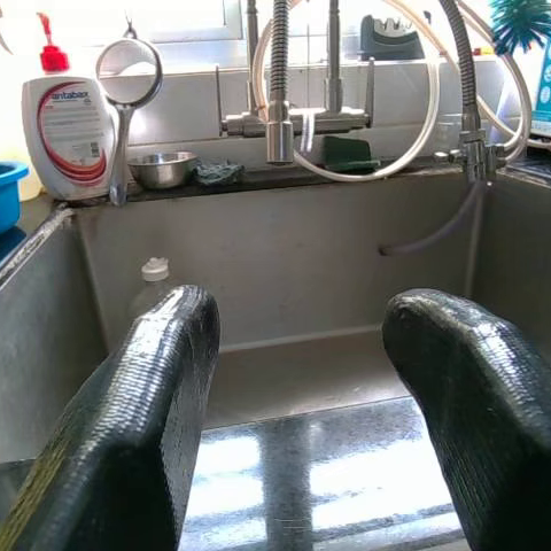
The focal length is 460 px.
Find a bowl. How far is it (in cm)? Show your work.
Location: (157, 171)
Edge pixels: (131, 172), (193, 169)
Apparent span = √((193 − 131)² + (172 − 169)²) = 62 px
Physical span ≈ 7.2 cm
Depth = focal length × physical span / apparent span = 460 × 7.2 / 62 = 53.4 cm
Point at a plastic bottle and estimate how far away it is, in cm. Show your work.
Location: (66, 111)
Edge pixels: (22, 111), (106, 101)
Apparent span = √((106 − 22)² + (111 − 101)²) = 85 px
Physical span ≈ 8.7 cm
Depth = focal length × physical span / apparent span = 460 × 8.7 / 85 = 47.1 cm
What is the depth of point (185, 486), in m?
0.073
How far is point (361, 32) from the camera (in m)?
0.623
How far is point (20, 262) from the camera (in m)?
0.370
